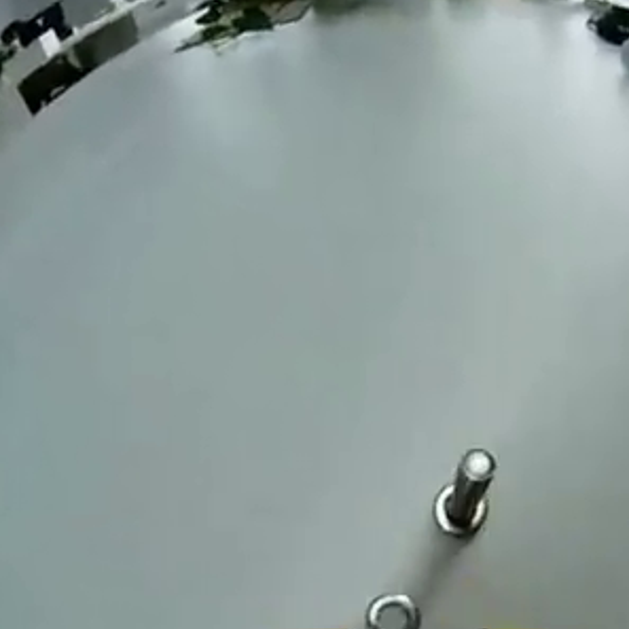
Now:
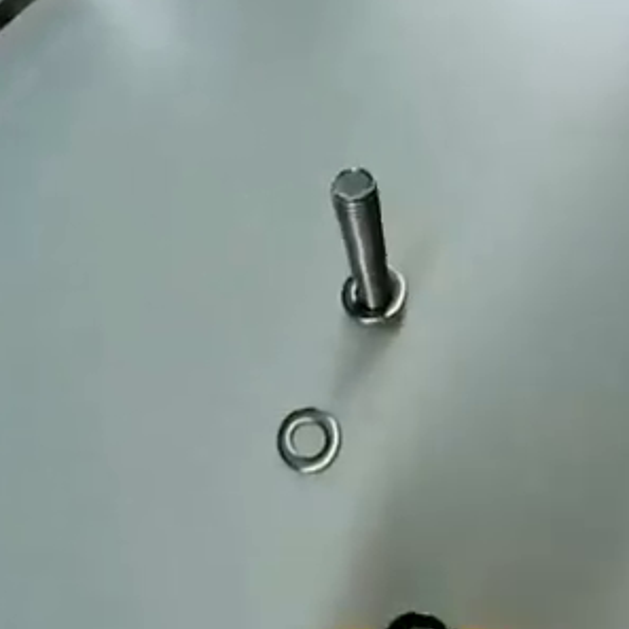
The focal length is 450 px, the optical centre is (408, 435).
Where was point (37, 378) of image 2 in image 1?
[124, 502]
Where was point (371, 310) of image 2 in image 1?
[456, 520]
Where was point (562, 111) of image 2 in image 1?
[625, 318]
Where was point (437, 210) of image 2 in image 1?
[512, 425]
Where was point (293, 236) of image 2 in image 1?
[386, 433]
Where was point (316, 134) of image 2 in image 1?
[409, 325]
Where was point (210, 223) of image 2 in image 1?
[309, 401]
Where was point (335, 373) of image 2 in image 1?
[416, 567]
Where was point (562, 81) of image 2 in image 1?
[627, 282]
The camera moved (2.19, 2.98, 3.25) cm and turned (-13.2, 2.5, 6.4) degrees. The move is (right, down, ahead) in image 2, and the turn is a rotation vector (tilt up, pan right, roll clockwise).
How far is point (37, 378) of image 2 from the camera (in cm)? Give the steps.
Same point in image 1: (124, 502)
Lens distortion: too large to triangulate
Depth by eye ≈ 14.2 cm
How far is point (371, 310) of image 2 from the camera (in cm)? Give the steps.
Same point in image 1: (456, 520)
Lens distortion: small
Corrected for the turn = (456, 520) rotated by (13.2, -2.5, -6.4) degrees = (439, 411)
Shift in y = 411 - 310 = 101 px
Pixels from centre = 411 - 435 = -24 px
Depth = (focal length × move down - pixels from centre × move ahead) / shift = (450 × 2.98 - (-24) × 3.25) / 101 = (1341 - (-78)) / 101 = 1419 / 101 = 14.0 cm
